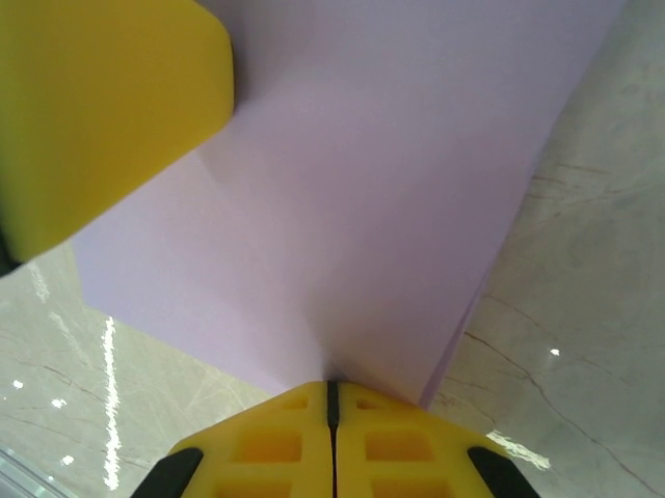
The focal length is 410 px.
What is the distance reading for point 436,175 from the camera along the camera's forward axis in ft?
0.206

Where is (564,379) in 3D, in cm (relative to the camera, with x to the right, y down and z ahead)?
(4.1, 2.2, 6.9)

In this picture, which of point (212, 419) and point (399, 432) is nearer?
point (399, 432)

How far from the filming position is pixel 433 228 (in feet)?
0.219

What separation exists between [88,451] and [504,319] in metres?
0.176

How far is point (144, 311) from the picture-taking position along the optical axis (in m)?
0.108

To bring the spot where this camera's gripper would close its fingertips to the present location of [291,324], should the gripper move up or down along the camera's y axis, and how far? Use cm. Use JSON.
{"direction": "up", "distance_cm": 1.9}

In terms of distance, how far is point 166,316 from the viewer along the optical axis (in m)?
0.105

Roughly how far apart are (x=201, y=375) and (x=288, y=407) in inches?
1.69

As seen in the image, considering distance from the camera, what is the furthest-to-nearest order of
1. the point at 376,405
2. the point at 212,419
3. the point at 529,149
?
1. the point at 212,419
2. the point at 376,405
3. the point at 529,149

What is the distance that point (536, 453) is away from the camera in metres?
0.078

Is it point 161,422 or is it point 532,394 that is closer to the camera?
point 532,394

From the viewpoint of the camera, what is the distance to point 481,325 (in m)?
0.071

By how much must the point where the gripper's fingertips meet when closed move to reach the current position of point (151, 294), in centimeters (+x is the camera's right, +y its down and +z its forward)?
(-4.6, -2.4, 1.1)

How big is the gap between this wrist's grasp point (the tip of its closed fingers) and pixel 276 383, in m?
0.015

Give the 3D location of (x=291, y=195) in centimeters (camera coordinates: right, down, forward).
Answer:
(-0.7, -1.0, 7.5)

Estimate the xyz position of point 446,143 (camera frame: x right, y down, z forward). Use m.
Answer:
(0.018, -0.016, 0.060)

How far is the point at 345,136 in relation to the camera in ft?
0.216

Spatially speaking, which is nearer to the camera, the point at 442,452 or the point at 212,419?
the point at 442,452

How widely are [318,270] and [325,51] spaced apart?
0.039m

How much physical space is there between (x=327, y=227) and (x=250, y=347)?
0.130 feet

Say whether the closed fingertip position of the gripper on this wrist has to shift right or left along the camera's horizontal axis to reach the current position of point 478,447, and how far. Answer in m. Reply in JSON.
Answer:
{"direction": "right", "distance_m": 0.022}

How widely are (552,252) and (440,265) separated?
0.67 inches

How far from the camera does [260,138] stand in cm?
7.2

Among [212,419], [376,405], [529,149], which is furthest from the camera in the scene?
[212,419]

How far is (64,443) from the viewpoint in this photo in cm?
17.2

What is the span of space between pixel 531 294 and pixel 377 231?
1.05 inches
